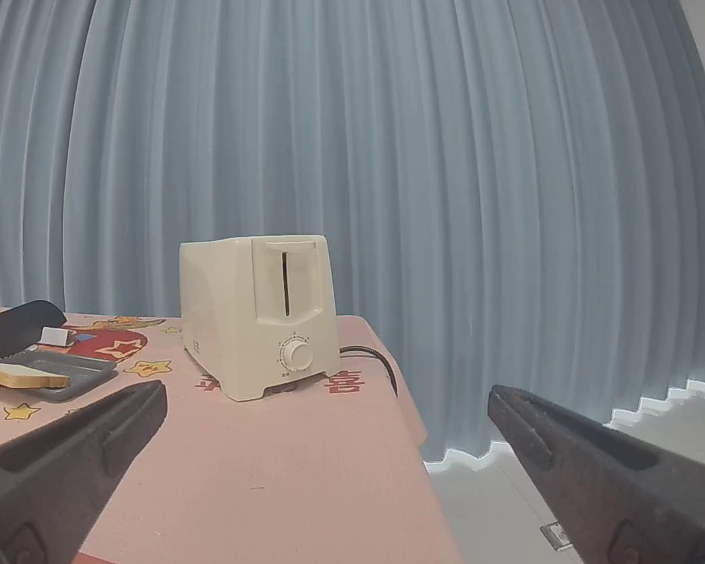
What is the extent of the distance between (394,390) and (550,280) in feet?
3.744

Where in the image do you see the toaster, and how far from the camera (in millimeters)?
(261, 314), 338 millimeters

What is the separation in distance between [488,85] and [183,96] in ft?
3.896

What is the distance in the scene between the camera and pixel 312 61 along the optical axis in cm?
107.6

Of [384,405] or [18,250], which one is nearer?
[384,405]

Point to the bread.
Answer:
(15,371)

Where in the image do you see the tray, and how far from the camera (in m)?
(71, 367), 0.355 m

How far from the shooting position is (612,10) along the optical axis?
108.6 centimetres

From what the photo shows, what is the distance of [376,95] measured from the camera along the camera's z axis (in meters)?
1.116

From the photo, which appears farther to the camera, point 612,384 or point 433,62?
point 612,384

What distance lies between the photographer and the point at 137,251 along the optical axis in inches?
46.04

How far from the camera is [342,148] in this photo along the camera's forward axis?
115.6cm

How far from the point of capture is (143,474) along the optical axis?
20.6cm

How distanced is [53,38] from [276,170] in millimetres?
1289

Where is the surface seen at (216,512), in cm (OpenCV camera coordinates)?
(-7.9, 14.4, 18.5)

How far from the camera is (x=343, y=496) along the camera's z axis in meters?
0.207

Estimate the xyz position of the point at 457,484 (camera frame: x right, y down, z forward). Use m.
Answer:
(0.397, 0.776, 1.213)

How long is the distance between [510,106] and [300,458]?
1.370 metres

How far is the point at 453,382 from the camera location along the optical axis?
130.5 cm
